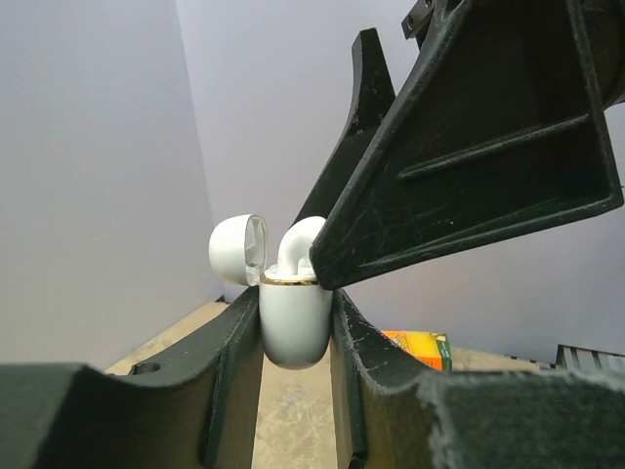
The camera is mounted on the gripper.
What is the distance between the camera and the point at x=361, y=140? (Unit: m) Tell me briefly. Looks like 0.20 m.
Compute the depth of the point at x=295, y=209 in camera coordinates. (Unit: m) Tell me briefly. Estimated at 0.80 m.
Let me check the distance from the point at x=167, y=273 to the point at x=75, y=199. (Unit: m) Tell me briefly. roughly 0.24 m
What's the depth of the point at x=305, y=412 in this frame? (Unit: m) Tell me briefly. Around 0.56 m.
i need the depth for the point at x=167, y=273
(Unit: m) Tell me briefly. I'd estimate 0.80 m.
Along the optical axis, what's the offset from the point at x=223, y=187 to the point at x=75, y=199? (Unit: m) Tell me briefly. My estimate is -0.25 m.
